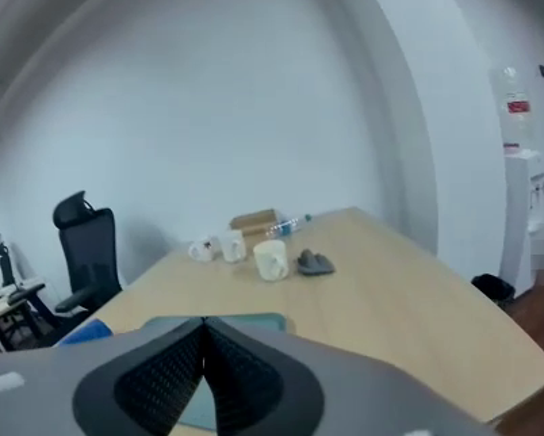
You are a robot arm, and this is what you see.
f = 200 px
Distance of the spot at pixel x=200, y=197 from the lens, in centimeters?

108.2 centimeters

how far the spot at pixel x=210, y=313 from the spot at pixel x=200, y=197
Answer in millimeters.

754 millimeters

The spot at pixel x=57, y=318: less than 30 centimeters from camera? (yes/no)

no

